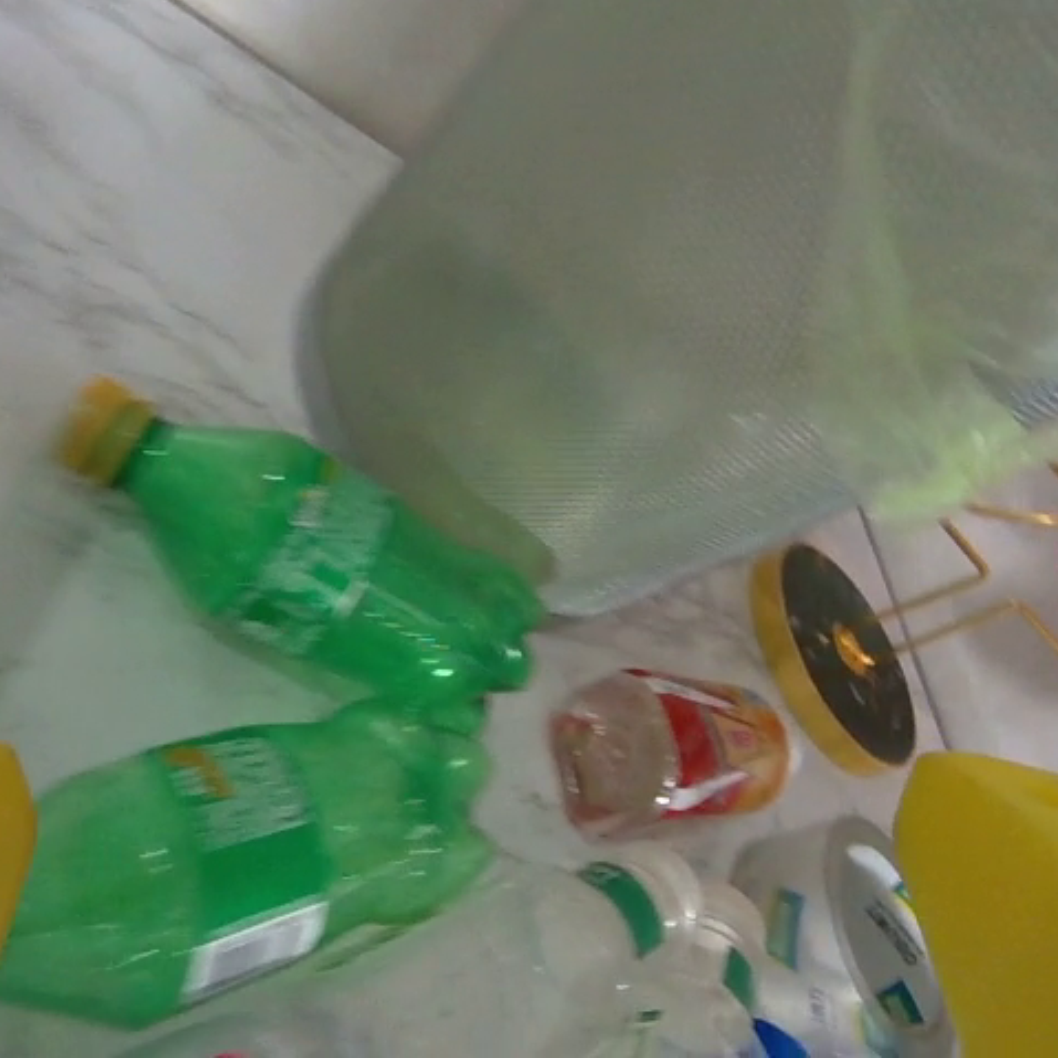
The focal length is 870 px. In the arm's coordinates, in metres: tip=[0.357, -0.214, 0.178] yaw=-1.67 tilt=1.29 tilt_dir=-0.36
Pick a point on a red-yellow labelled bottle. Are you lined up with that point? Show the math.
Red-yellow labelled bottle: pixel (668, 749)
Going straight down, the gripper lands at: (64, 958)
Offset right in the image ≈ 0.190 m
Offset up in the image ≈ 0.096 m
Image right, in the arm's axes = (cos(yaw), sin(yaw)) = (cos(-1.67), sin(-1.67)) = (-0.099, -0.995)
Image up, in the arm's axes = (-sin(yaw), cos(yaw)) = (0.995, -0.099)
Move = offset right · image right + offset up · image up = 0.190 · (-0.099, -0.995) + 0.096 · (0.995, -0.099) = (0.077, -0.199) m
New position = tip + move = (0.357, -0.214) + (0.077, -0.199) = (0.434, -0.413) m
Length of the move = √(0.077² + (-0.199)²) = 0.213 m
Lined up (within 0.02 m)? 0.213 ≥ 0.02, so no
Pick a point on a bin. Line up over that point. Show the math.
Bin: pixel (745, 286)
Going straight down, the gripper lands at: (64, 958)
Offset right in the image ≈ 0.089 m
Offset up in the image ≈ 0.160 m
Image right, in the arm's axes = (cos(yaw), sin(yaw)) = (cos(-1.67), sin(-1.67)) = (-0.099, -0.995)
Image up, in the arm's axes = (-sin(yaw), cos(yaw)) = (0.995, -0.099)
Move = offset right · image right + offset up · image up = 0.089 · (-0.099, -0.995) + 0.160 · (0.995, -0.099) = (0.150, -0.104) m
New position = tip + move = (0.357, -0.214) + (0.150, -0.104) = (0.507, -0.318) m
Length of the move = √(0.150² + (-0.104)²) = 0.183 m
Lined up before moving (within 0.02 m)? 0.183 ≥ 0.02, so no
